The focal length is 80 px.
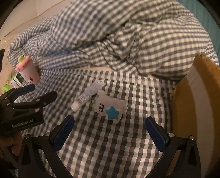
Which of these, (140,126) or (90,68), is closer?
(140,126)

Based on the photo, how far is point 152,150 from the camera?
0.123 meters

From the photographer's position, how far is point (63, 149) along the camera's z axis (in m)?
0.134

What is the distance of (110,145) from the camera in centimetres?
14.1

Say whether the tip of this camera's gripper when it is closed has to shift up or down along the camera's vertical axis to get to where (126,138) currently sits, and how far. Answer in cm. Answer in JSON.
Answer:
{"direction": "down", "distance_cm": 5.5}

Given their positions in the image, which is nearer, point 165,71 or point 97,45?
point 165,71

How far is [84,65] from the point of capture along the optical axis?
11.99 inches

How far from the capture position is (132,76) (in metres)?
0.245

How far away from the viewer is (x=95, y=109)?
0.591ft

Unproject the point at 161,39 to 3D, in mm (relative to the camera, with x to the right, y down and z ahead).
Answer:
(128, -129, 151)

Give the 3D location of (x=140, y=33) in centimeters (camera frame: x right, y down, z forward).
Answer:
(7.6, -14.5, 16.3)

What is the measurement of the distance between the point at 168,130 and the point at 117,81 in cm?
18.7

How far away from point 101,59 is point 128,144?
0.869 ft

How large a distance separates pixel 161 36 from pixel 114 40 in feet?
0.425

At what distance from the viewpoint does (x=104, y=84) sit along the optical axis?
0.238 m

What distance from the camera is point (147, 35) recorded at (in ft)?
0.524

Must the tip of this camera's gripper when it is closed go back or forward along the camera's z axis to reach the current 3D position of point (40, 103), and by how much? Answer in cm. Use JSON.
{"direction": "back", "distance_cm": 3.9}

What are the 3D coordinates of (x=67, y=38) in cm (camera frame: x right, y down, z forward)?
(-13.6, -17.1, 20.5)

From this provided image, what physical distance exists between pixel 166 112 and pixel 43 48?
472 millimetres

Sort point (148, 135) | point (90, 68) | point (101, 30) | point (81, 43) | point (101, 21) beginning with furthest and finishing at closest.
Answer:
1. point (90, 68)
2. point (81, 43)
3. point (101, 30)
4. point (101, 21)
5. point (148, 135)

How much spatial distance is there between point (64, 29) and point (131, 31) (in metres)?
0.203

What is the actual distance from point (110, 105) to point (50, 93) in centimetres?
10.9

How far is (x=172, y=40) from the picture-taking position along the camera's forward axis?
0.138m

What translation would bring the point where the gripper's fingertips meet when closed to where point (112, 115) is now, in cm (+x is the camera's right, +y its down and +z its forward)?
(0.3, 0.7, 2.2)

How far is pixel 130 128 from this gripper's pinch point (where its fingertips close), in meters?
0.063

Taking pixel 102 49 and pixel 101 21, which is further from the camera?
pixel 102 49

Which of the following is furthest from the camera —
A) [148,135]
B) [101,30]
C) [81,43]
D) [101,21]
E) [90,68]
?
[90,68]
